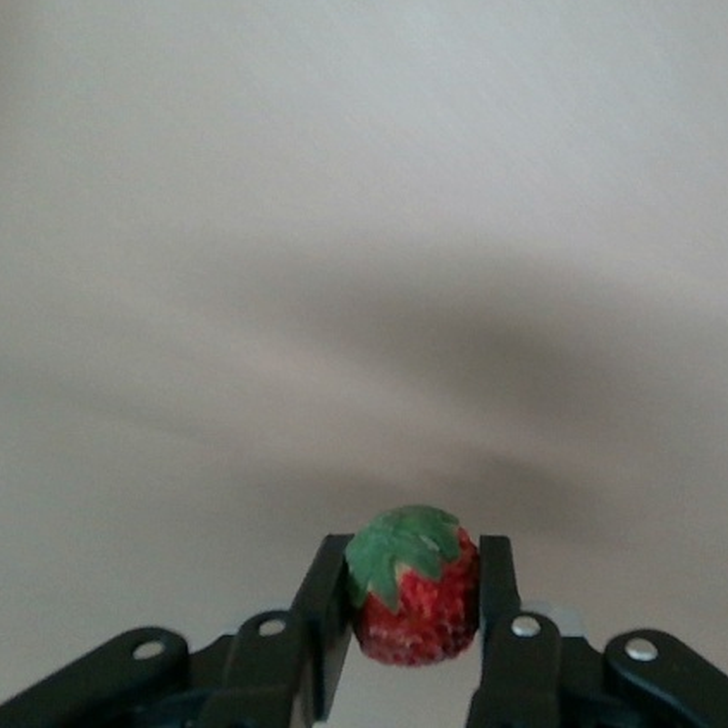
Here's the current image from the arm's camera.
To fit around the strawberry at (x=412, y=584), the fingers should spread 2.7 cm.
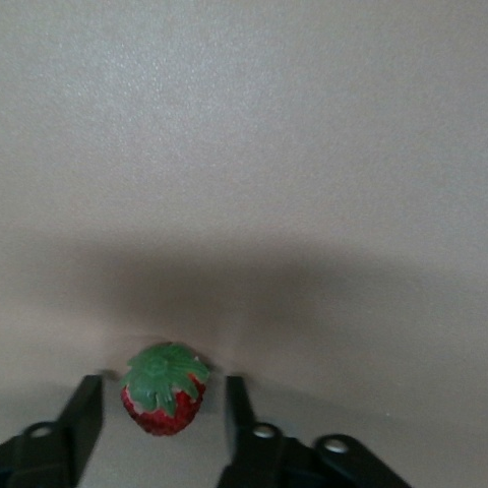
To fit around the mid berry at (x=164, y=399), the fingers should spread 3.0 cm.
